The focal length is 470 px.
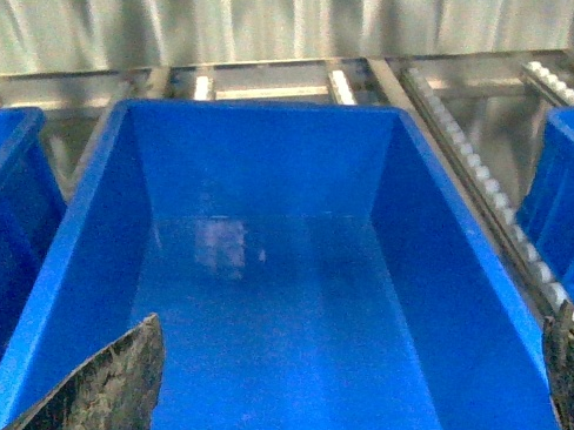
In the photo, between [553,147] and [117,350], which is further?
[553,147]

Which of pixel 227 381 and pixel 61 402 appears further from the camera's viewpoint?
pixel 227 381

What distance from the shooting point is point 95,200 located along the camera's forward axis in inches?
17.35

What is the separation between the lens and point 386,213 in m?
0.631

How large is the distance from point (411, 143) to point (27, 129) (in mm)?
433

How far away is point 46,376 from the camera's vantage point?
29.9 centimetres

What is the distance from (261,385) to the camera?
1.526ft

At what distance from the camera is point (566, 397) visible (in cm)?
8.7

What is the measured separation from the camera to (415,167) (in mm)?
552

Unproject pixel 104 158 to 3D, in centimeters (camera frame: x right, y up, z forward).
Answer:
(-18.7, 5.8, 49.2)

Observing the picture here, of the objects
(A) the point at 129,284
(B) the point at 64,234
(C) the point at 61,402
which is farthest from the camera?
(A) the point at 129,284

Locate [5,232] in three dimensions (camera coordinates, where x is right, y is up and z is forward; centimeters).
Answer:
(-27.3, -1.7, 46.5)

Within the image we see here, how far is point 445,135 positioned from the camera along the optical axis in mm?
774

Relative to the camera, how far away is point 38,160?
0.542 metres

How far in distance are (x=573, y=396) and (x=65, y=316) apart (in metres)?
0.335

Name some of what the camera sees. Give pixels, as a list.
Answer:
- box [264, 108]

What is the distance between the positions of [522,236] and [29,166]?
0.593m

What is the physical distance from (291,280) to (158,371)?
491 mm
